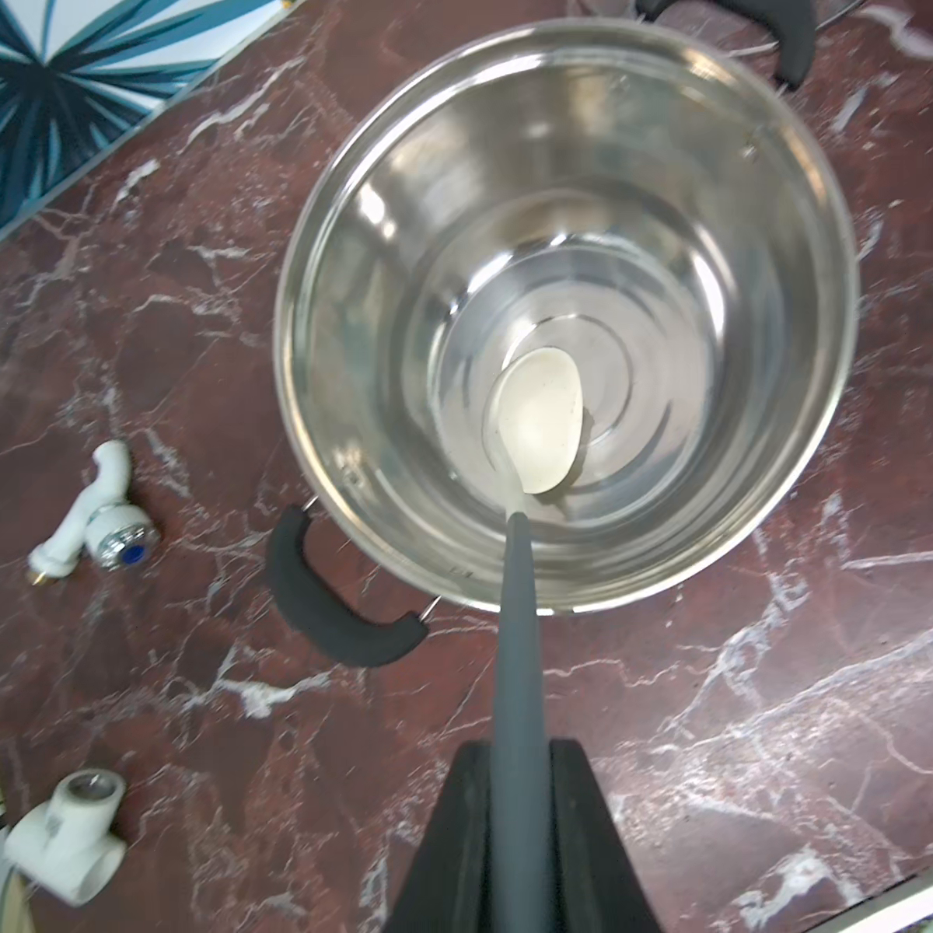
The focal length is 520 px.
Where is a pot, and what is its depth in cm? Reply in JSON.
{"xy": [588, 196], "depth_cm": 31.6}
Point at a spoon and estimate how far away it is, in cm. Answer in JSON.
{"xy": [536, 416], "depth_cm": 29.5}
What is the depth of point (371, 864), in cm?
32.9
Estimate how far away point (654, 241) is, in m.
0.329
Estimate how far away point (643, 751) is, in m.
0.308
